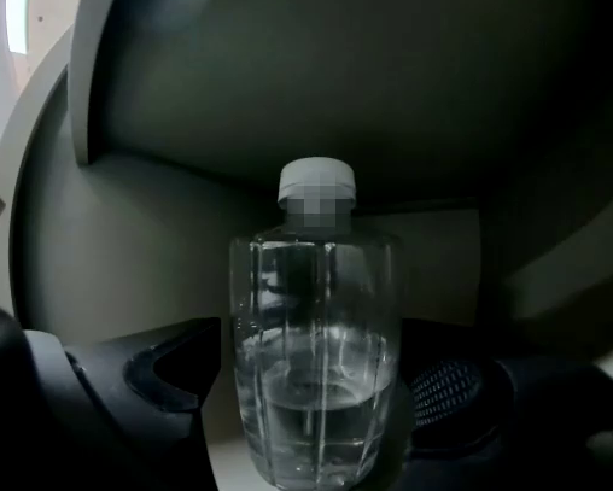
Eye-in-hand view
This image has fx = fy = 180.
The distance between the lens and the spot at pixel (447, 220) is 23.6 centimeters.
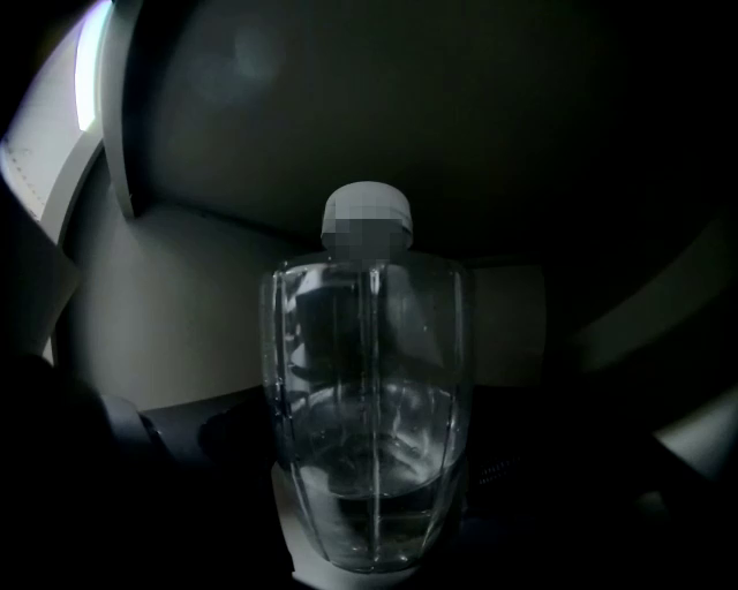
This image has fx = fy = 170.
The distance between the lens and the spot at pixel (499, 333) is 22.1 centimeters.
